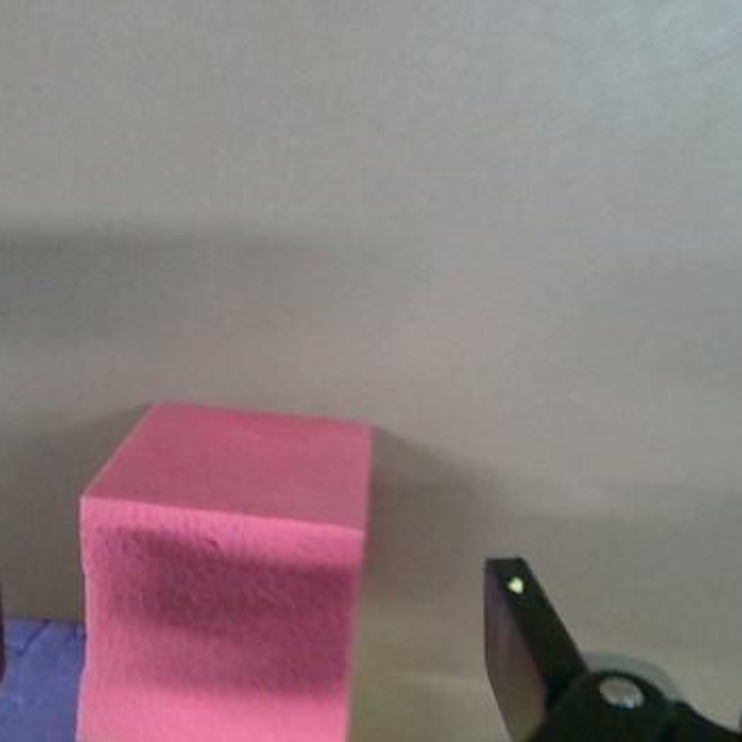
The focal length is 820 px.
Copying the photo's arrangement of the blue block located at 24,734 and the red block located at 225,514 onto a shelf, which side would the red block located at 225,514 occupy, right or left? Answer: right
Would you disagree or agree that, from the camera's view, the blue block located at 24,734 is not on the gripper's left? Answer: disagree
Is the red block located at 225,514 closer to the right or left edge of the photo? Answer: left
